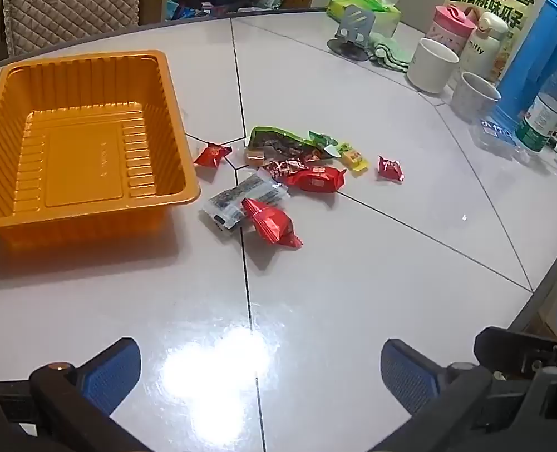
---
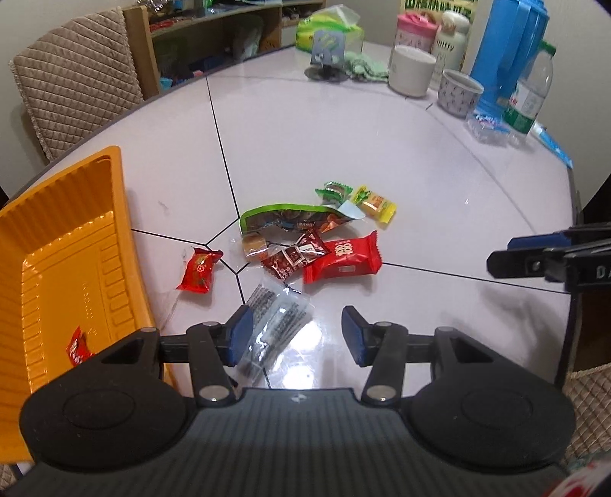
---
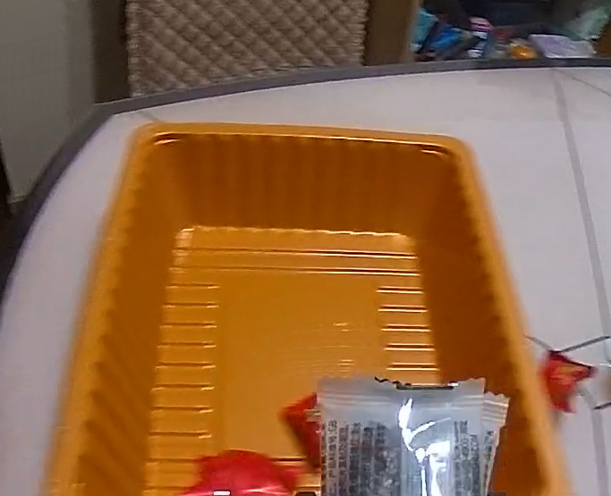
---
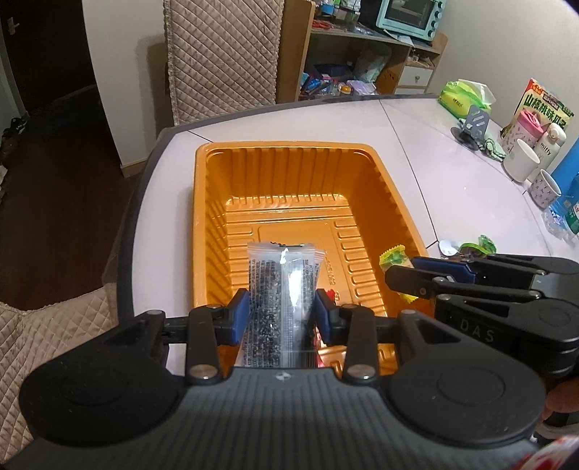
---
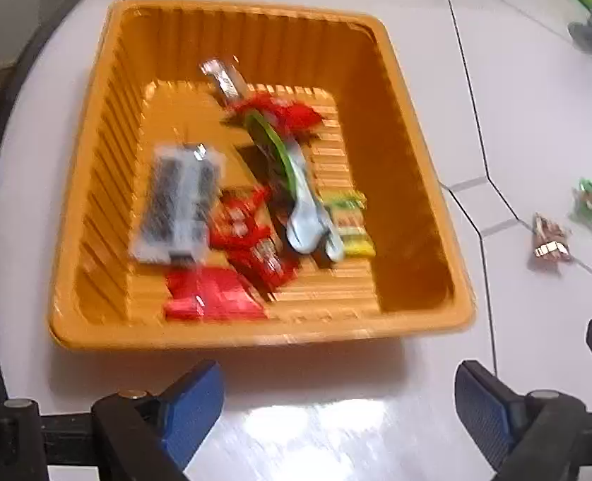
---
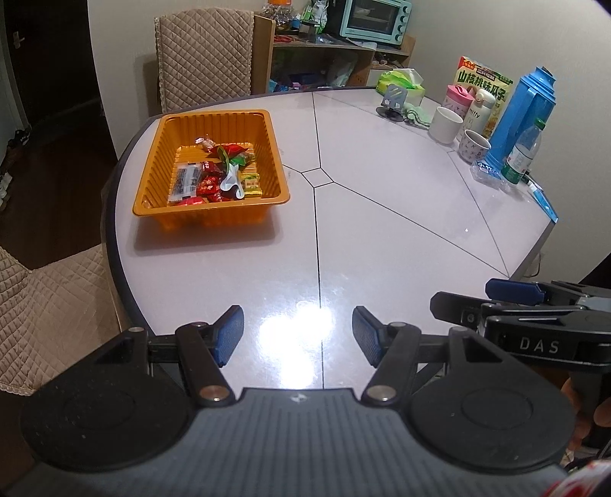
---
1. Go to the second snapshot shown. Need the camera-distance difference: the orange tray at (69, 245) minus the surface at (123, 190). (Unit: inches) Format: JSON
{"result_in": 1.4}
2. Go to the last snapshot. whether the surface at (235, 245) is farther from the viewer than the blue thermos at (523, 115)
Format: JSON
{"result": false}
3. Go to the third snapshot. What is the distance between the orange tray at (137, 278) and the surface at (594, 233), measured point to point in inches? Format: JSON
{"result_in": 13.3}
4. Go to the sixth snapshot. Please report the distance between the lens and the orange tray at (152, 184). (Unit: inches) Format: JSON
{"result_in": 15.3}
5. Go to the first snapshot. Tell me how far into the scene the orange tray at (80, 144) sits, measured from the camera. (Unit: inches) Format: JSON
{"result_in": 17.6}
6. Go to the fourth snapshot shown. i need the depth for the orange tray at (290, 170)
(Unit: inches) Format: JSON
{"result_in": 12.4}
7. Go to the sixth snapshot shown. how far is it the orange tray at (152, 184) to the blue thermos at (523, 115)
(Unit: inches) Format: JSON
{"result_in": 33.5}
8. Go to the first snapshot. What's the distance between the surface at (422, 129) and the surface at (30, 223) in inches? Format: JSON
{"result_in": 23.0}
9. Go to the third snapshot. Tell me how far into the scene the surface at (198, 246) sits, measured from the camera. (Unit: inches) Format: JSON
{"result_in": 17.1}
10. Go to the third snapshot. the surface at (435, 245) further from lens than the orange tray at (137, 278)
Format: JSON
{"result": true}
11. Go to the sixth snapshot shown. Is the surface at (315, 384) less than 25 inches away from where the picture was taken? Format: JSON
{"result": true}
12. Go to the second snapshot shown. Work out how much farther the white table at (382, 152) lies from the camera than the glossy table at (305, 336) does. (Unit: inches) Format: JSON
{"result_in": 5.4}
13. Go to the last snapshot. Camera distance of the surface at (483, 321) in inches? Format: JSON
{"result_in": 5.1}
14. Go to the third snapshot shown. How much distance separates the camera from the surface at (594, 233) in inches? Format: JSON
{"result_in": 18.9}
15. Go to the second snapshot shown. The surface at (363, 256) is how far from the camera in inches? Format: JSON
{"result_in": 8.9}
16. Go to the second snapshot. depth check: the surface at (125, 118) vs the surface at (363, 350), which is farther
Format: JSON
{"result": "surface at (125, 118)"}
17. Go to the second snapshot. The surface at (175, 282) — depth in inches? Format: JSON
{"result_in": 9.4}
